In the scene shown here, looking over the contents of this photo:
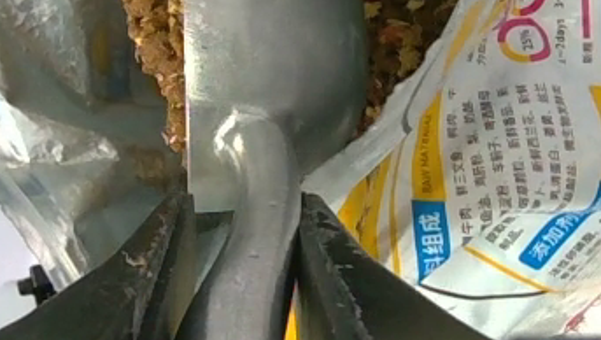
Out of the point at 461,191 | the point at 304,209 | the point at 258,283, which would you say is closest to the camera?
the point at 258,283

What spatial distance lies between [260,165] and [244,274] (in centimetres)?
2.7

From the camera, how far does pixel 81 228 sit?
8.24 inches

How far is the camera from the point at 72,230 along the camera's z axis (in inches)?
8.22

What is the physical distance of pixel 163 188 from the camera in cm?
22.7

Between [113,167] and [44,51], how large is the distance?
6.0 centimetres

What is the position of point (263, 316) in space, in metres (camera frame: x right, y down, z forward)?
(-0.005, 0.020, 0.108)

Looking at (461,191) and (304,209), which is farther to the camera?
(461,191)

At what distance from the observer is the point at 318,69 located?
0.504 feet

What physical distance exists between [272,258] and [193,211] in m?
0.024

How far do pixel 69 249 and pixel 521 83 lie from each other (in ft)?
0.475

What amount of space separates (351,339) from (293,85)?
77 millimetres

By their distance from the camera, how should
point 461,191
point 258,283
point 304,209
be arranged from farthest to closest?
point 461,191, point 304,209, point 258,283

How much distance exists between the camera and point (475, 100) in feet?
0.792

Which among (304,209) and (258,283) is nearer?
(258,283)

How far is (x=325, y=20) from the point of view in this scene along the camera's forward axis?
156mm

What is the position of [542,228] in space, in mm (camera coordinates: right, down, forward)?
(75, 18, 245)

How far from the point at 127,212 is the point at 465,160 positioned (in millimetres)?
101

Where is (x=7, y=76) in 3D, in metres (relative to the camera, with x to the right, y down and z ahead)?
(-0.094, -0.030, 0.234)

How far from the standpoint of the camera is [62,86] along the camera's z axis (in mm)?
251

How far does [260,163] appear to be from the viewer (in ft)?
0.443

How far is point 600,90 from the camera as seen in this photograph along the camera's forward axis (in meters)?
0.244
